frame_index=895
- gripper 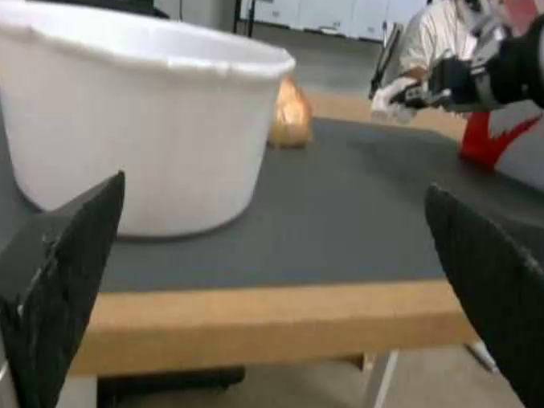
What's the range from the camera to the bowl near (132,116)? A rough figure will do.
223 millimetres
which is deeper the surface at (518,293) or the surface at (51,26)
The surface at (51,26)
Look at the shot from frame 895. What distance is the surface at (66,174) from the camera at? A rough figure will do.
236 millimetres
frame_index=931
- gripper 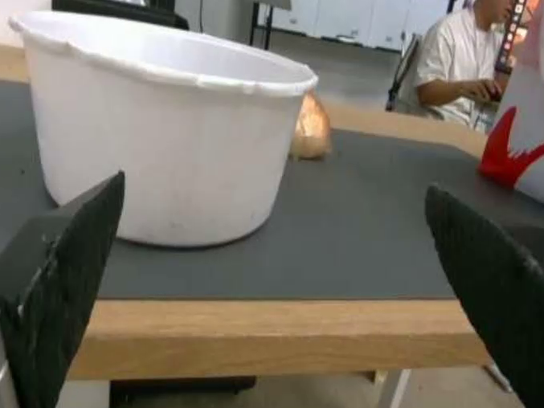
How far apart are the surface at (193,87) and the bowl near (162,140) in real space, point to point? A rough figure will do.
36 millimetres
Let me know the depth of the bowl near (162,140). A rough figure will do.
236 millimetres
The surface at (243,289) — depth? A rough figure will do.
259 millimetres
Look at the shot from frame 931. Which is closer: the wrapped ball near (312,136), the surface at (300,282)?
The surface at (300,282)
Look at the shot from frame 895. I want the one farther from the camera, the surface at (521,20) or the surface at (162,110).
The surface at (521,20)
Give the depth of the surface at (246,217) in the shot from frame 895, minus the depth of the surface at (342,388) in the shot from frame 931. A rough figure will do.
-1053 millimetres
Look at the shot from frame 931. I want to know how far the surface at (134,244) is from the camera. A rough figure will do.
269 millimetres
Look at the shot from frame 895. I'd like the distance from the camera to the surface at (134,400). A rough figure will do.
1127 millimetres
